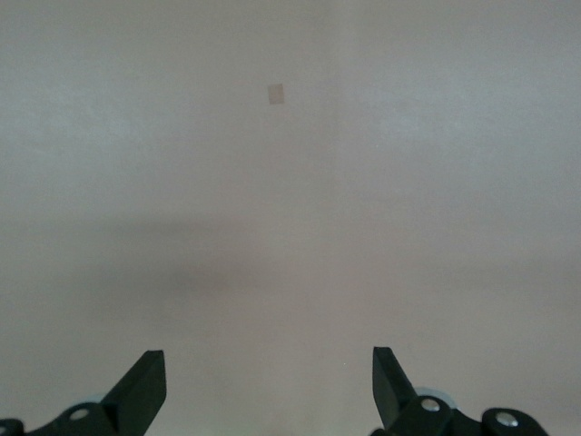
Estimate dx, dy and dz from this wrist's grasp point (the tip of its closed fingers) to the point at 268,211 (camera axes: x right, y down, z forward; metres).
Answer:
(-0.031, -0.080, 0.412)

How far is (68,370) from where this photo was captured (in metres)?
0.63

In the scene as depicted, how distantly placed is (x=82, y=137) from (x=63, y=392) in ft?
1.53

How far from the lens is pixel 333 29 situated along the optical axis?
524mm

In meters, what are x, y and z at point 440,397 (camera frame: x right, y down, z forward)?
(0.267, 0.317, 0.631)

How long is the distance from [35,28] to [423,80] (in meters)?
0.59

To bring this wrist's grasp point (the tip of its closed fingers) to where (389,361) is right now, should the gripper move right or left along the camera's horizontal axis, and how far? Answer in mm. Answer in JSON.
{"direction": "right", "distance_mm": 47}

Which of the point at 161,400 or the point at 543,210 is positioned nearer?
the point at 161,400

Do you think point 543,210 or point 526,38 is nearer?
point 526,38

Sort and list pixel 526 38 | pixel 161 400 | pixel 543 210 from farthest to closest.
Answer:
pixel 543 210 → pixel 526 38 → pixel 161 400

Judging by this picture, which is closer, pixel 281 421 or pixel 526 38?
pixel 526 38

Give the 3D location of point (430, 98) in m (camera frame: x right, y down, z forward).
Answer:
(0.212, -0.190, 0.539)

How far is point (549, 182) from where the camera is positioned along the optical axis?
0.56 m

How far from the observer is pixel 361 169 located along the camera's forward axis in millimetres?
561

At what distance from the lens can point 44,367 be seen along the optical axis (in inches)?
24.96

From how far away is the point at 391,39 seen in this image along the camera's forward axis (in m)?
0.52

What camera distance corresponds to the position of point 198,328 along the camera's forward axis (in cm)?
61.6

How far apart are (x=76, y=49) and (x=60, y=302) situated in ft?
1.38

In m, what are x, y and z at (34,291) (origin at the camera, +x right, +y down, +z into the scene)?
(-0.452, 0.121, 0.608)

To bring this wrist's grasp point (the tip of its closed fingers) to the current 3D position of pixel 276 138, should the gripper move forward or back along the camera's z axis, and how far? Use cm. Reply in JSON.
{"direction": "forward", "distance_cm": 39.0}

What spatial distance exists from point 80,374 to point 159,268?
0.849 feet

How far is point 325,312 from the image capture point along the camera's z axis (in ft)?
1.99

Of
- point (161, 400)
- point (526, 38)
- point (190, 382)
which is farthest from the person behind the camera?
point (190, 382)

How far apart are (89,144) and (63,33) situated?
16.8 centimetres

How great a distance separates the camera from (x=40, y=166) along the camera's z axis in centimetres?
57.0

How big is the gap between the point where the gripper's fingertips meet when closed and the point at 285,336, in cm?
47.2

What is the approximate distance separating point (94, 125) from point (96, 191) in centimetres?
10.5
